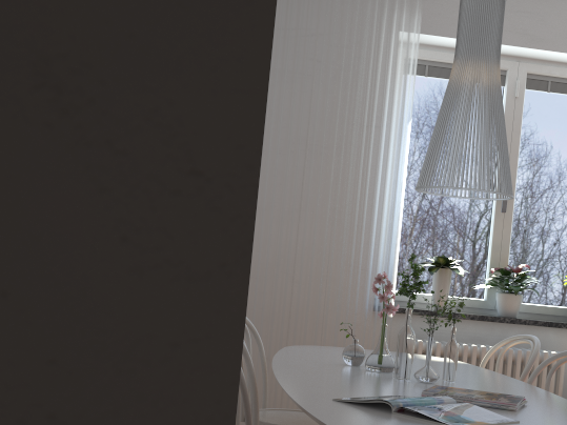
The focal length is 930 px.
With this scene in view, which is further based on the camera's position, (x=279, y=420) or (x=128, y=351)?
(x=279, y=420)

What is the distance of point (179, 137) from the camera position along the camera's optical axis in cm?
33

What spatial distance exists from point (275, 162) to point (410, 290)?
6.96 ft

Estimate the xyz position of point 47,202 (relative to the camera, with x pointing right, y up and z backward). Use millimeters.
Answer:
(-81, 3, -329)

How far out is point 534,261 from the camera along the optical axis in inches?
212

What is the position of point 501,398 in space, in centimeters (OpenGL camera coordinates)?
(62, -53, -258)

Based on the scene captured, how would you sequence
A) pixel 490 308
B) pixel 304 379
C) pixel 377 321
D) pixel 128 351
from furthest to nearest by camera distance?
pixel 490 308 → pixel 377 321 → pixel 304 379 → pixel 128 351

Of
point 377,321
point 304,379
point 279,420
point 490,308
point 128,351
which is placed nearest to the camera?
point 128,351

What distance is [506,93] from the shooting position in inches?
212

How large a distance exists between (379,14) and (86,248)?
4.88 meters

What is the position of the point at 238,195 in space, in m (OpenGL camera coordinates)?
(-0.02, 0.01, -0.33)

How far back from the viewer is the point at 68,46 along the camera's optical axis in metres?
0.33

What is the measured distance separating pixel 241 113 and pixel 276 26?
4778 millimetres

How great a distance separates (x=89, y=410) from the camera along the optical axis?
0.33 meters

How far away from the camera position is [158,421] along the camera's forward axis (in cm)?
33

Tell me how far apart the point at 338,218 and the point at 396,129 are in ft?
1.88

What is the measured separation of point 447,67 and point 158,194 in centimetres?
522

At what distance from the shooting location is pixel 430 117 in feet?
17.7

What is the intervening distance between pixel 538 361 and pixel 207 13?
483 cm

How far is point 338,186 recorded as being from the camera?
5028 millimetres

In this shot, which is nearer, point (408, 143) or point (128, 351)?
point (128, 351)

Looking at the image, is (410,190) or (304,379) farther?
(410,190)

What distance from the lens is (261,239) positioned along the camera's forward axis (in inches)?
196
